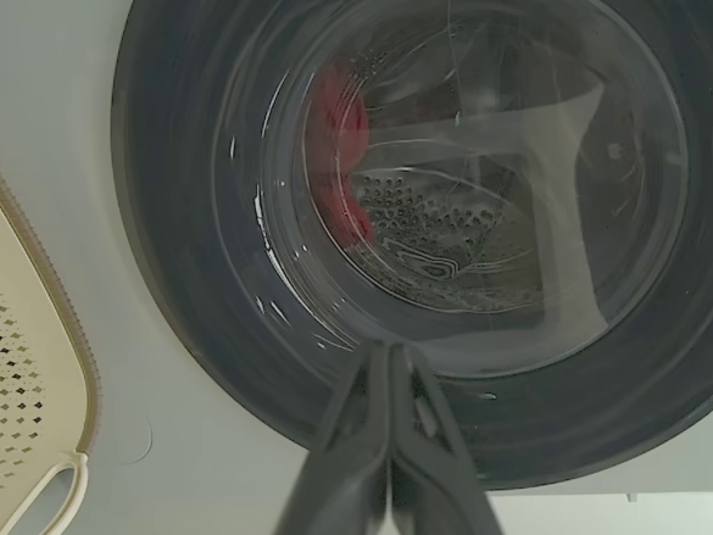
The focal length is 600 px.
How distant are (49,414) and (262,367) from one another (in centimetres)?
17.7

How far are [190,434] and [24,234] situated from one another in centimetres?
22.6

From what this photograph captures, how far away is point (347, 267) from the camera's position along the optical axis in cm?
49.4

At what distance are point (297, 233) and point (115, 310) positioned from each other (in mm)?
169

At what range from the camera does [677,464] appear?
1.547ft

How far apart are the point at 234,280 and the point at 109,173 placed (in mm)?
120

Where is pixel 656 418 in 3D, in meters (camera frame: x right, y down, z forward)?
(0.218, 0.110, 0.410)

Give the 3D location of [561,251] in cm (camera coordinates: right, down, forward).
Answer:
(16.0, -1.2, 45.3)

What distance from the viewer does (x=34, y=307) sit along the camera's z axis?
45.8 centimetres

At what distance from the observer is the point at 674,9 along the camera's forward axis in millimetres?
342

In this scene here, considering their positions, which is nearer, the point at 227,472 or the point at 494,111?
the point at 494,111

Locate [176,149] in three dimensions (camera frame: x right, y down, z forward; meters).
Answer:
(-0.116, -0.076, 0.398)

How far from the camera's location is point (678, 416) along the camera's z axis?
1.323ft

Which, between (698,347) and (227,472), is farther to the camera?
(227,472)

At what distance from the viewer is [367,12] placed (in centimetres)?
40.4

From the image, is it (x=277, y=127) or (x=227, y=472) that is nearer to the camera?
(x=277, y=127)

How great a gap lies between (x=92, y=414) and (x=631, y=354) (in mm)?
416

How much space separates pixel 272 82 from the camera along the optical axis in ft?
1.34

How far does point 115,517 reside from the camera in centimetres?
70.4

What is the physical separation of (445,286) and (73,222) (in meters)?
0.30

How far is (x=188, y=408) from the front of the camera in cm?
53.3
